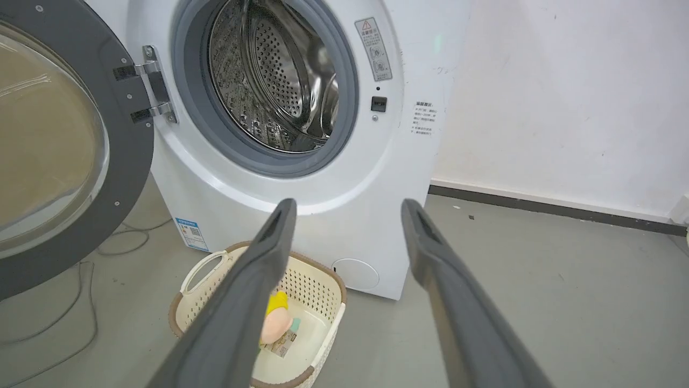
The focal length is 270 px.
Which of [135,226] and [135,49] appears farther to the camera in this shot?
[135,226]

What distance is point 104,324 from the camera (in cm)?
58.9

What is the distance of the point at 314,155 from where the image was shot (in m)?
0.476

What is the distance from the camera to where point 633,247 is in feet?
2.664

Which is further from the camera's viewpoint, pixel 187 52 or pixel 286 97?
pixel 286 97

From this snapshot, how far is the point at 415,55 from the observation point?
1.083 ft

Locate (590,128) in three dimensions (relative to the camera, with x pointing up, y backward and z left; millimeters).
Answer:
(189, -738, -730)

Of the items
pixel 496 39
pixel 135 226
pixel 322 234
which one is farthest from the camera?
pixel 135 226

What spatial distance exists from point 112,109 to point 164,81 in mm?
102

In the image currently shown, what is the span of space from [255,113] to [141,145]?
1.188 feet

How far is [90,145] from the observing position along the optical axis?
0.411 meters

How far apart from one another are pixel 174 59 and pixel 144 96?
0.281 ft

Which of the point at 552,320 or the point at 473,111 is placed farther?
the point at 473,111

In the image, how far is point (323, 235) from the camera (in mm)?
561

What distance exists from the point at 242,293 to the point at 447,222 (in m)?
0.922

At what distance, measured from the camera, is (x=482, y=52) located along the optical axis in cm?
70.6

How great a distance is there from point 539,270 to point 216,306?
93.0 centimetres

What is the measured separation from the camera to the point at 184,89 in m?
0.474

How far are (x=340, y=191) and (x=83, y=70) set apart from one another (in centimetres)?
43.8

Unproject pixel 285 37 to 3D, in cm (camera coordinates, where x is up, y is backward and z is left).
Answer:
(42.9, -71.7, 15.8)

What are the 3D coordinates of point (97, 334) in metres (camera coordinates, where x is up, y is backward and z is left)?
(-0.324, -0.570, 0.559)

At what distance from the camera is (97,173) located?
1.407ft

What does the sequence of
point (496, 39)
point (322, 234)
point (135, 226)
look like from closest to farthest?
point (322, 234) < point (496, 39) < point (135, 226)
